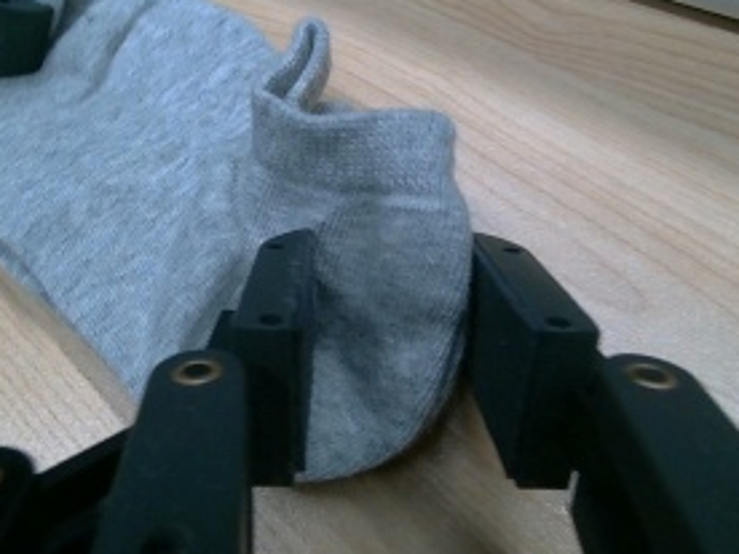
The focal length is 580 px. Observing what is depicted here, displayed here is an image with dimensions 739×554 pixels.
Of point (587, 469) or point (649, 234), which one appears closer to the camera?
point (587, 469)

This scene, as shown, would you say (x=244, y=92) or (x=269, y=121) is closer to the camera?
(x=269, y=121)

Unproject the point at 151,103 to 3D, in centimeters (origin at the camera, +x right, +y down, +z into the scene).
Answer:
(-5.3, -4.3, 13.8)

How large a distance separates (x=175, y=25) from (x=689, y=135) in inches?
5.16

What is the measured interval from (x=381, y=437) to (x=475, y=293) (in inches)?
1.04

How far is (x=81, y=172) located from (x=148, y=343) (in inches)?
1.98

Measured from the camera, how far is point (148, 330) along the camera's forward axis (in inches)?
4.01

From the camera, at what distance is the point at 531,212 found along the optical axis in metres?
0.126

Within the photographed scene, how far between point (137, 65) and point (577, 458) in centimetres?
13.8

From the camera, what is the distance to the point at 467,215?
9.3 cm

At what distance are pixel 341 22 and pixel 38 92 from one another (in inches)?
3.30

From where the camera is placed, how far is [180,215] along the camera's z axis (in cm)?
11.4

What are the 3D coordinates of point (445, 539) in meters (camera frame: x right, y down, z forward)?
(0.012, 0.043, 0.097)

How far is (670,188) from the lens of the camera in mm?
125

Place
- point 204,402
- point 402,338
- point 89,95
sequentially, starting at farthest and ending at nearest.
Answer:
point 89,95, point 402,338, point 204,402

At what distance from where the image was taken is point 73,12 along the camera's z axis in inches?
6.09

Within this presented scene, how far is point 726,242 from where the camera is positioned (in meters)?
0.118

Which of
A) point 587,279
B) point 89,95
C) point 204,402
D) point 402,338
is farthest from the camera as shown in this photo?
point 89,95

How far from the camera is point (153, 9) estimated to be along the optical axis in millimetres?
157

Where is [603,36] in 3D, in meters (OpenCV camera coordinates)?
(0.060, -0.062, 0.150)

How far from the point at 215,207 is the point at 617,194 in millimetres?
84

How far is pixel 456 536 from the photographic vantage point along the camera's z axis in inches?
3.81

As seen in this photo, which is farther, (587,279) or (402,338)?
(587,279)
